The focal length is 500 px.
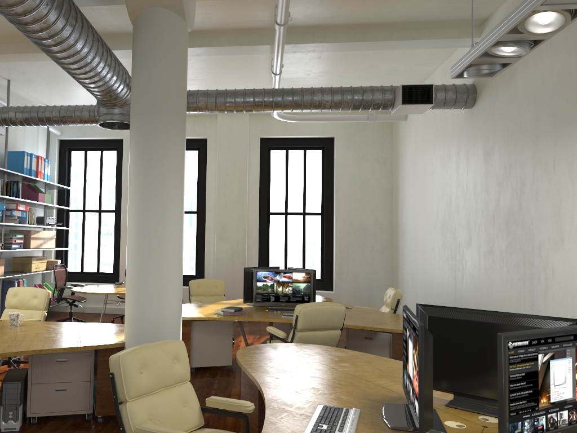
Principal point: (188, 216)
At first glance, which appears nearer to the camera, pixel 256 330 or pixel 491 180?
pixel 491 180

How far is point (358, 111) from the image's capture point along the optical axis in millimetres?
10505

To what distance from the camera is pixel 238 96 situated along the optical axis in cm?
683

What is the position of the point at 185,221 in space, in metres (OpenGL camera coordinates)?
(-0.13, -0.19, -17.78)

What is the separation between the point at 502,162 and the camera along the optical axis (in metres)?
5.67

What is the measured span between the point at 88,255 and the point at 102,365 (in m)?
12.8

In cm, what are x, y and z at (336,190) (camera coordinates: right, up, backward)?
(312, 54, -1058)

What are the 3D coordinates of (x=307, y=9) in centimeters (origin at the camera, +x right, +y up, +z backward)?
(142, 247, -597)

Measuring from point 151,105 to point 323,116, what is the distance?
6.09 meters

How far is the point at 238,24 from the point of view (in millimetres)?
6412

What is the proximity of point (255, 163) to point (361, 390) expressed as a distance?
8055 millimetres

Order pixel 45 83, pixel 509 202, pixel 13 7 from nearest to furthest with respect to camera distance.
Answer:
1. pixel 13 7
2. pixel 509 202
3. pixel 45 83

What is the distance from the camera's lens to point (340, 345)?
8.18 m

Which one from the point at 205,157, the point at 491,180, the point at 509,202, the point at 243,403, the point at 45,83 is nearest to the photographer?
the point at 243,403

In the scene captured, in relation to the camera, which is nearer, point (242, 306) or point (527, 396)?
point (527, 396)

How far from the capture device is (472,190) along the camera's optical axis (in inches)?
255

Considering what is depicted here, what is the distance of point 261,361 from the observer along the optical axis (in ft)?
12.6

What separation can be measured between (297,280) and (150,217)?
314 centimetres

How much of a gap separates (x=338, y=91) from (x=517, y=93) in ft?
6.68

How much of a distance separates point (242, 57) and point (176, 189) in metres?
3.90

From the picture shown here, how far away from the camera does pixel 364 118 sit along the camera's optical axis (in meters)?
9.54

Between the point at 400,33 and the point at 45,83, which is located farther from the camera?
the point at 45,83

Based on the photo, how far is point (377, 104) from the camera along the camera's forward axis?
660 centimetres
